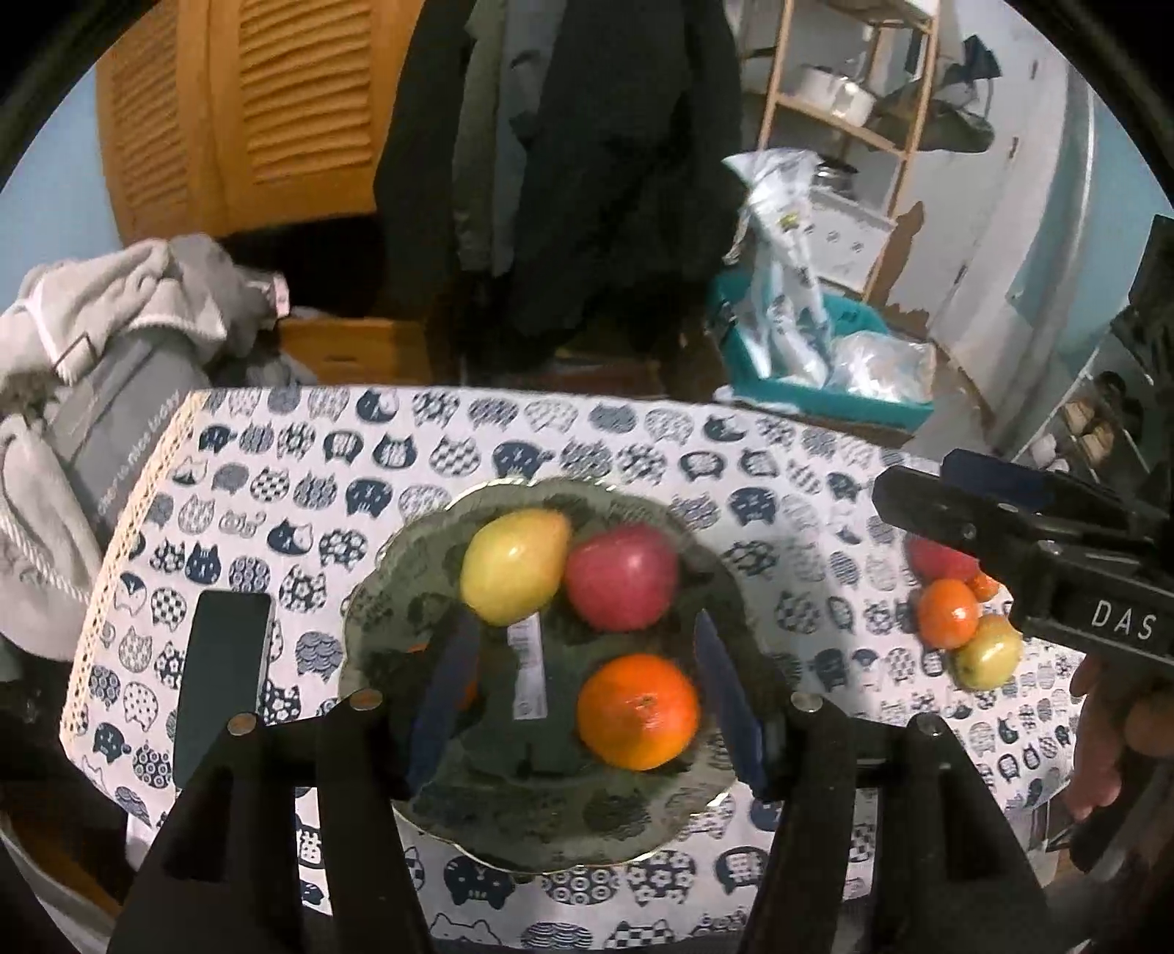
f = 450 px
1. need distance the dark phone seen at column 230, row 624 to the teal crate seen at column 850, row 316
I get 96.4 centimeters.
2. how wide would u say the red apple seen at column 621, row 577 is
Probably around 6.8 centimeters.
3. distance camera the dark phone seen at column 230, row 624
Depth: 24.3 centimeters.
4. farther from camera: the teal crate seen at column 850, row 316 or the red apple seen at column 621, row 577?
I'd go with the teal crate.
